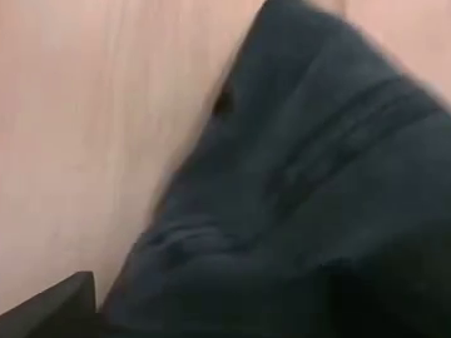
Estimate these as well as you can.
Find how much the hat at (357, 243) is above or below the end effector axis, per the wrist camera. Give it in cm. About 1.8 centimeters up.
How far do I shift left or right to line up with the hat (cm)? It comes to 3.0 centimeters to the right.
